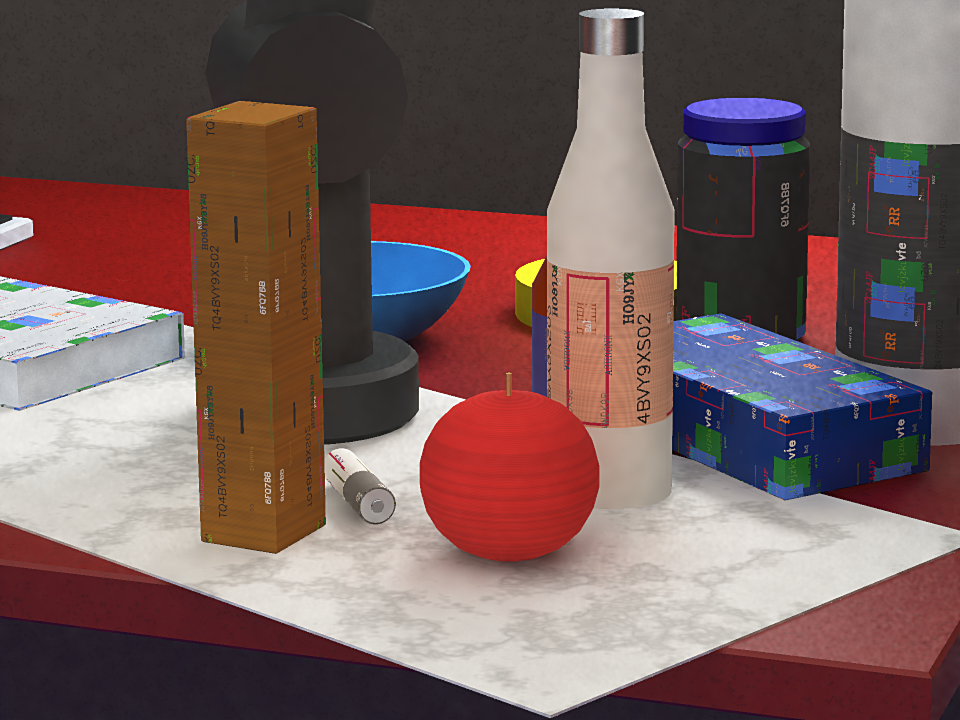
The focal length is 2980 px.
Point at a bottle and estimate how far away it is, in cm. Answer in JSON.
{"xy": [614, 271], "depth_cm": 137.7}
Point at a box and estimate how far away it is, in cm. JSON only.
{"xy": [791, 411], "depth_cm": 141.7}
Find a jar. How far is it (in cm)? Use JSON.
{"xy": [744, 213], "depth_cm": 164.9}
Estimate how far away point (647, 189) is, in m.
1.378
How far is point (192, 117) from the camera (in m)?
1.313
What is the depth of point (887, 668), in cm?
121.2
